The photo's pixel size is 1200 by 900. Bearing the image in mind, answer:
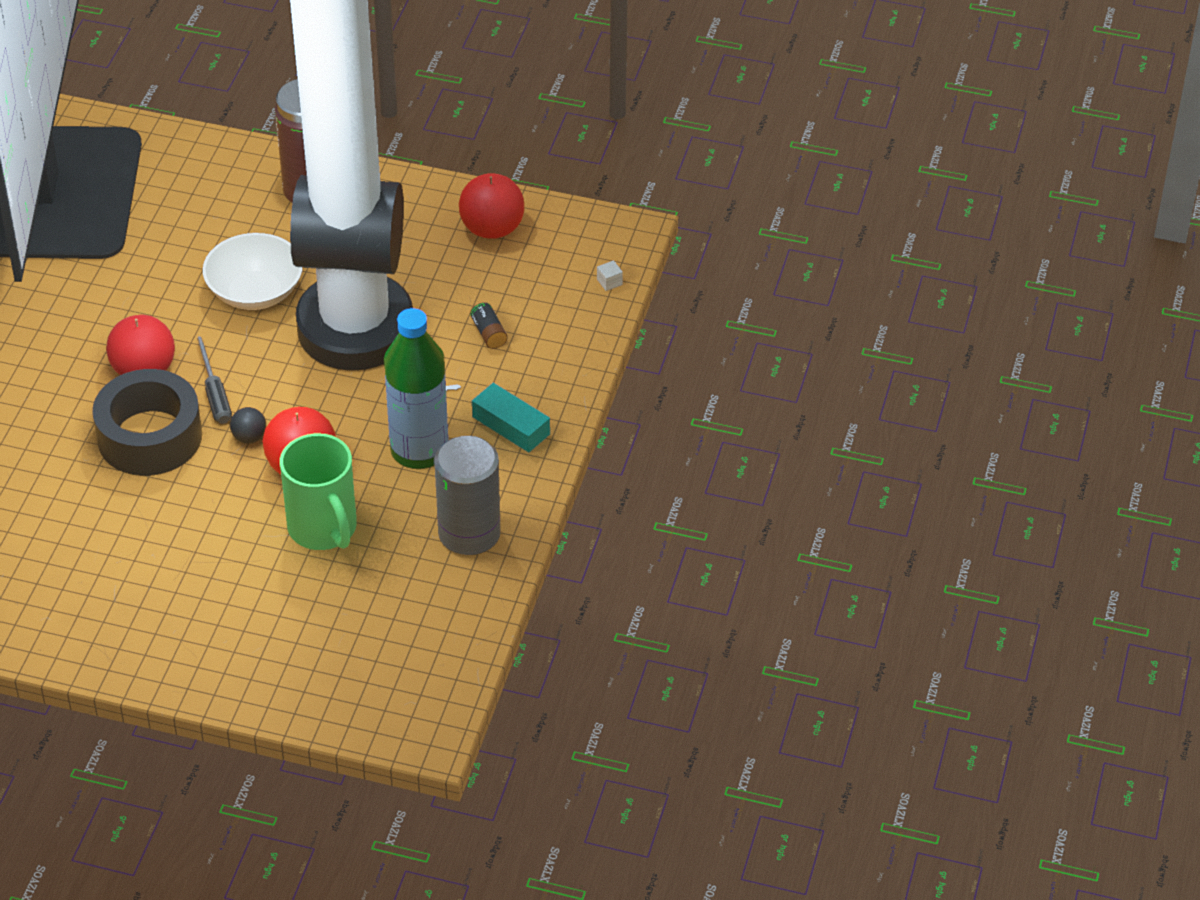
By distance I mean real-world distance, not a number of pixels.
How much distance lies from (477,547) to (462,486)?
0.099 m

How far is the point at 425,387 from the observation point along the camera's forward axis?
10.389 feet

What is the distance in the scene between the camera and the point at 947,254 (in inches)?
189.35

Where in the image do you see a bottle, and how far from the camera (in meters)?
[415, 393], 3.170 meters

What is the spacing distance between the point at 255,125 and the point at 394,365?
193.6cm

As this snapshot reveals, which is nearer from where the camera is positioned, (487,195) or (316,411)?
(316,411)

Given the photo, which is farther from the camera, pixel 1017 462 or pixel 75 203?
pixel 1017 462

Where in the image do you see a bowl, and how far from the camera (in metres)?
(251, 271), 3.454 metres

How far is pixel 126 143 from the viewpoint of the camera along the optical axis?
141.36 inches

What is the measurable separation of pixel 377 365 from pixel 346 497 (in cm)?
25.5

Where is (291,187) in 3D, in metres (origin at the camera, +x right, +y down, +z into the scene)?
(-0.358, -0.305, 3.510)

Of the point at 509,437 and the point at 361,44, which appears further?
the point at 509,437

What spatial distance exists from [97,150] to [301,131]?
0.966ft

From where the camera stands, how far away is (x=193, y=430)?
3248 millimetres

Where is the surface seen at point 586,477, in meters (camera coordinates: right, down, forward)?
(-0.020, 0.041, 4.486)

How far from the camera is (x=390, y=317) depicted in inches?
132.40

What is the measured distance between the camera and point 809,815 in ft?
13.381

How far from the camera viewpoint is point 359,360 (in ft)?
10.958

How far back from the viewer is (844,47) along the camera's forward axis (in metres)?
5.148
